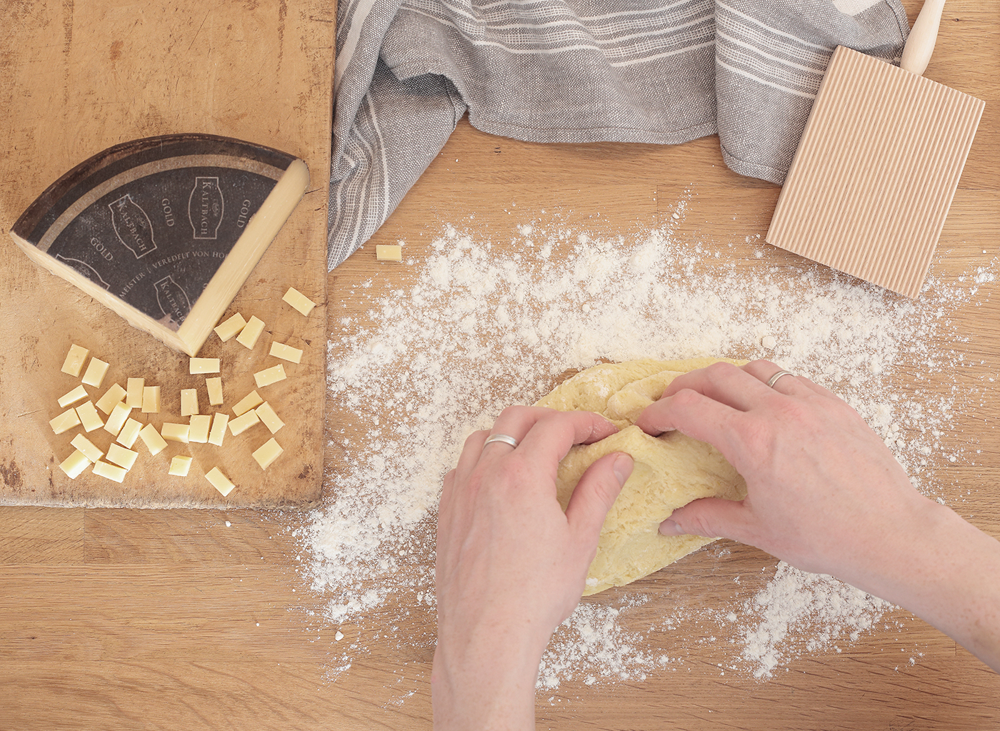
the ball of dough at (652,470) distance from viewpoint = 49.3 centimeters
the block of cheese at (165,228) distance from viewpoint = 53.1 centimeters
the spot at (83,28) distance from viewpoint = 58.2 centimeters
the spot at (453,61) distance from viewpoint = 60.0 centimeters
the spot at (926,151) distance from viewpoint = 58.8 centimeters
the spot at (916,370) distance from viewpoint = 60.3 centimeters
